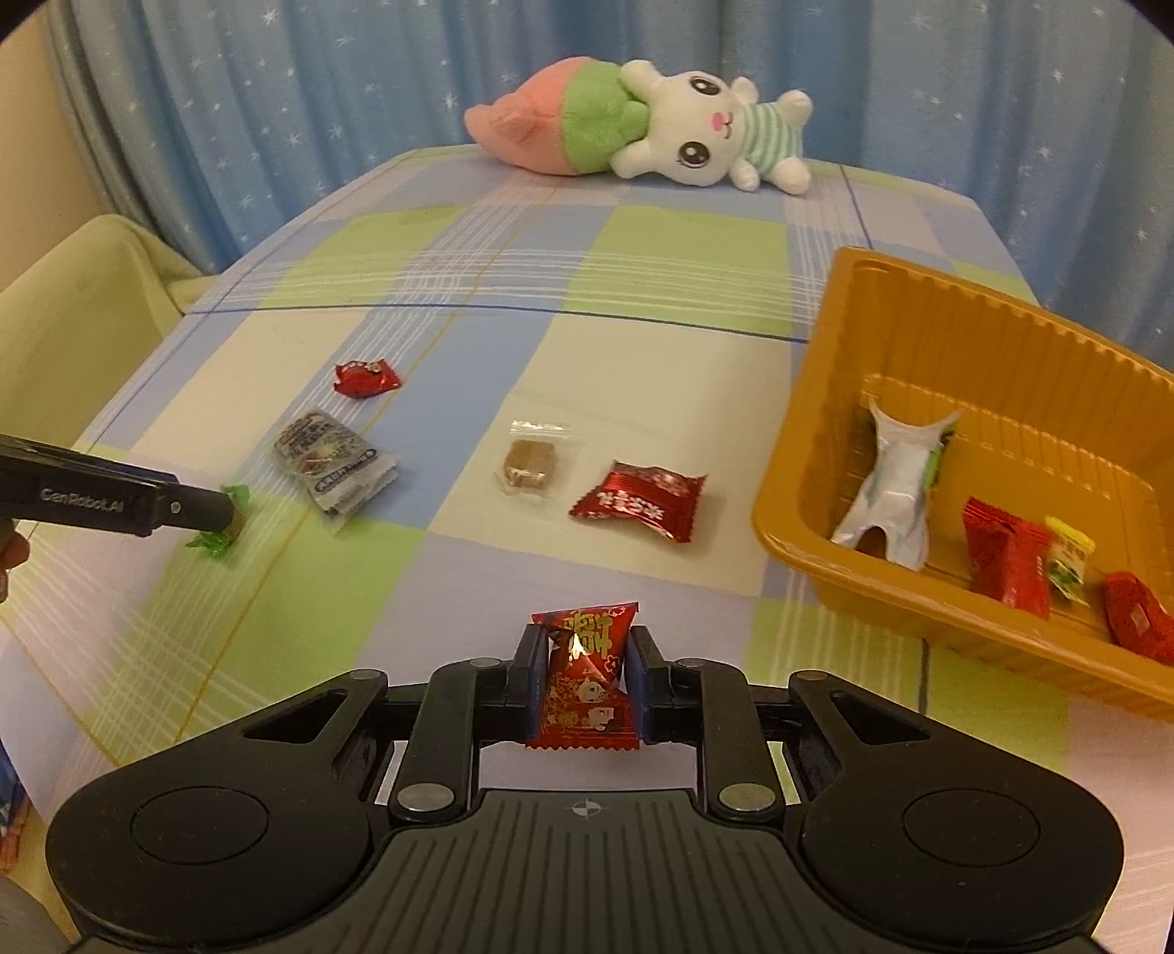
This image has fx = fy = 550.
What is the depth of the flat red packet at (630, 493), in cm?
22.6
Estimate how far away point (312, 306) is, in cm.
39.0
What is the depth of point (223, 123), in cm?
72.7
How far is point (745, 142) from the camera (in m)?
0.41
